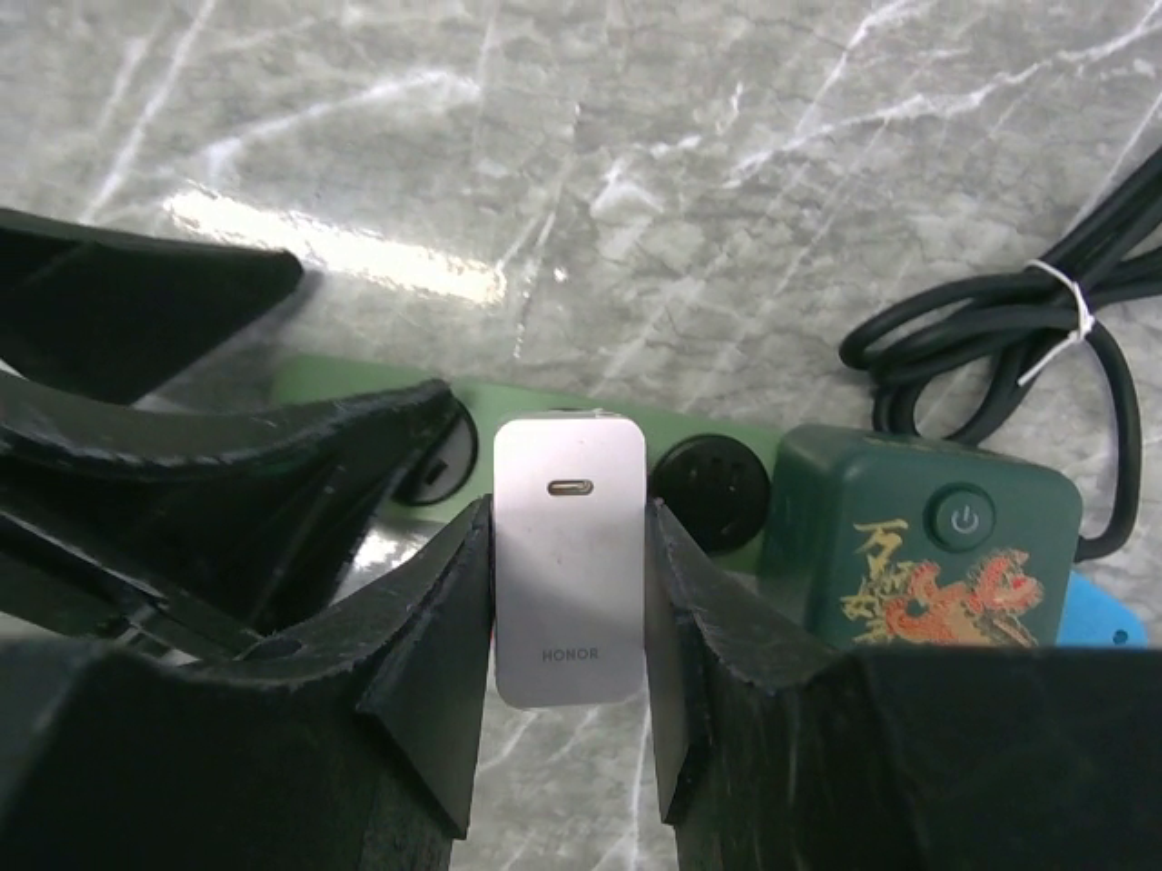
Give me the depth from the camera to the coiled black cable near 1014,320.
The coiled black cable near 1014,320 sits about 0.229 m away.
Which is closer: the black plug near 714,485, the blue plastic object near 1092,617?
The black plug, it seems.
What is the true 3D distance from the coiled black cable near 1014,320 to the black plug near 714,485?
That's roughly 0.115 m.
